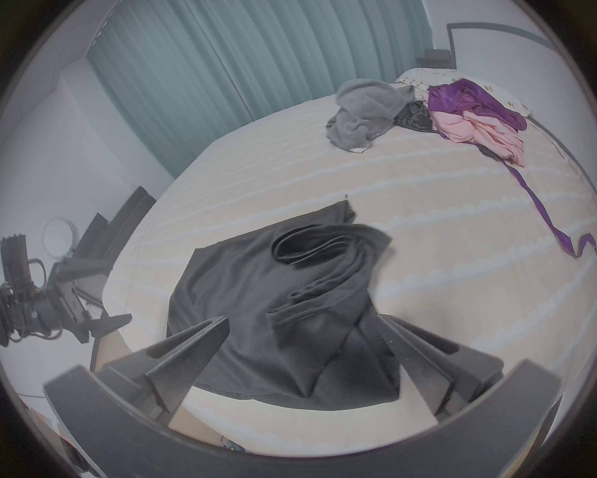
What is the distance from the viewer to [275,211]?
274 mm

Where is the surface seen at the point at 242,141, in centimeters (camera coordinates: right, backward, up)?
(-28.2, -70.9, 48.9)

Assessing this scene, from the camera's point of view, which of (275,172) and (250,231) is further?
(275,172)

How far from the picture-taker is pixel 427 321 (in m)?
0.11

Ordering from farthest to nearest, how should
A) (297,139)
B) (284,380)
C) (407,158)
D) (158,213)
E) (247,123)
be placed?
(247,123), (158,213), (297,139), (407,158), (284,380)

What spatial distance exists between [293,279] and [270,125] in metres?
0.86

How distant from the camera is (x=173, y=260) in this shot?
0.32m

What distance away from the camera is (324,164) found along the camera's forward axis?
1.010 feet

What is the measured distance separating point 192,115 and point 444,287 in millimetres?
2171

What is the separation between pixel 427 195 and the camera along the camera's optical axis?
183mm

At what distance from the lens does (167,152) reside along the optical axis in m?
1.63

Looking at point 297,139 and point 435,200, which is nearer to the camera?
point 435,200

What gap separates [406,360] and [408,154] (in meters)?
0.33

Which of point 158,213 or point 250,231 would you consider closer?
point 250,231

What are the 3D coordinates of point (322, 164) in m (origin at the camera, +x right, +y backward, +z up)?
(0.049, -0.310, 0.153)

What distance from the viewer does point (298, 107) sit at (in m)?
0.84

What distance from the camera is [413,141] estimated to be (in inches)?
10.34

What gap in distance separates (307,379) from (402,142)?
0.42m

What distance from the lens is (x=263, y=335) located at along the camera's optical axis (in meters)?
0.14

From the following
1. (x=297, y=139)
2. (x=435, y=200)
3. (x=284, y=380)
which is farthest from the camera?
(x=297, y=139)

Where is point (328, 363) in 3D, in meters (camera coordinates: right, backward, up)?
(0.026, -0.114, -0.105)

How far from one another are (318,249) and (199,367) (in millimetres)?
146

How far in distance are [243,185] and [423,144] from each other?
417 mm
